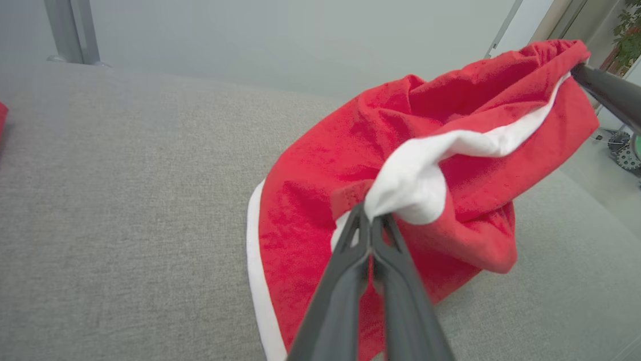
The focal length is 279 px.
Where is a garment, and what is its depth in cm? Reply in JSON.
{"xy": [349, 170], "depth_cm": 21.9}
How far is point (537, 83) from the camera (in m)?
0.172
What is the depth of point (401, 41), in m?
0.691
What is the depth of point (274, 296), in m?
0.166
